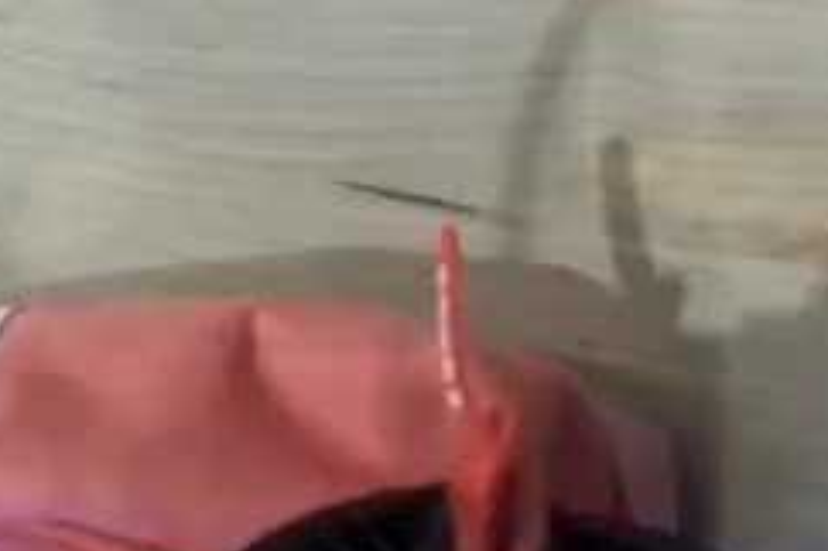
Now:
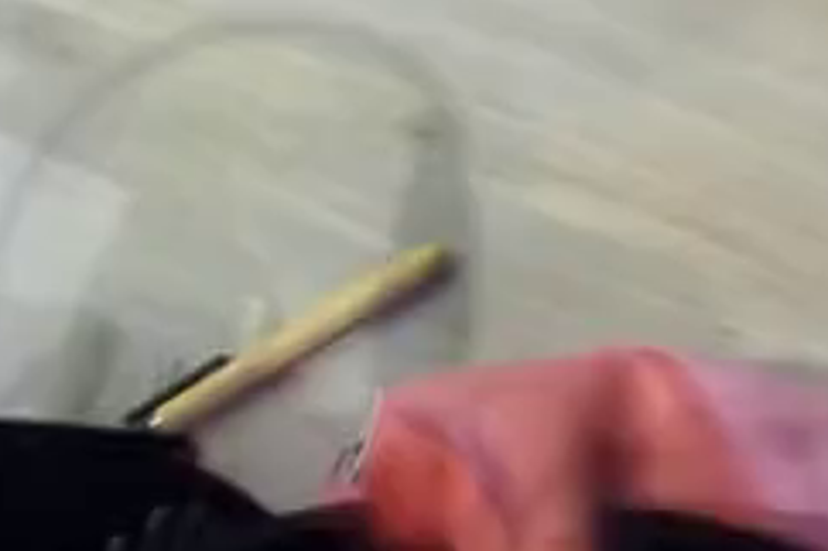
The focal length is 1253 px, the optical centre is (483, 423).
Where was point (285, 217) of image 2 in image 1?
out of view
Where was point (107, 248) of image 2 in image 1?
out of view
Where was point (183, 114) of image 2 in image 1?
out of view
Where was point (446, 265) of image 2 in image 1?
out of view
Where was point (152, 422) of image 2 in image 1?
out of view
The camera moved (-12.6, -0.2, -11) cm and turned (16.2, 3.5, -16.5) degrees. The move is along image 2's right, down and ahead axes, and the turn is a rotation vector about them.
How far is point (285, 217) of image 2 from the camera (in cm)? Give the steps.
Match in image 1: out of view, so can't triangulate
Depth by eye ≈ 41.9 cm
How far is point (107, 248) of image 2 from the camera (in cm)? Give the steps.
Match in image 1: out of view, so can't triangulate
Depth by eye ≈ 44.0 cm
